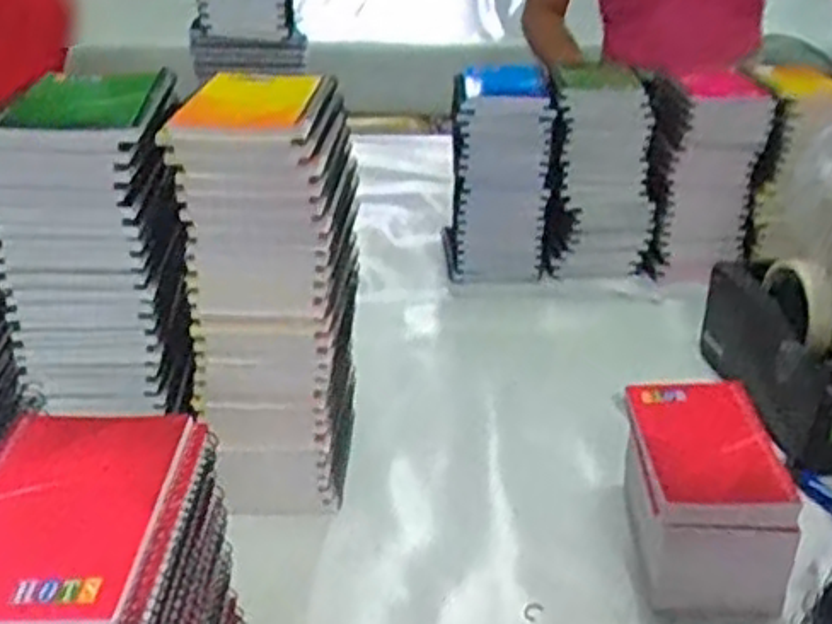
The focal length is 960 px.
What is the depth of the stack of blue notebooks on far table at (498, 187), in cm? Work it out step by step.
Endpoints: (506, 64), (488, 282)
True size ≈ 23.8 cm
Size in pixels = √((506 − 488)² + (282 − 64)²) = 219 px
Distance = focal length × true size / size in pixels = 960 × 23.8 / 219 = 104.3 cm
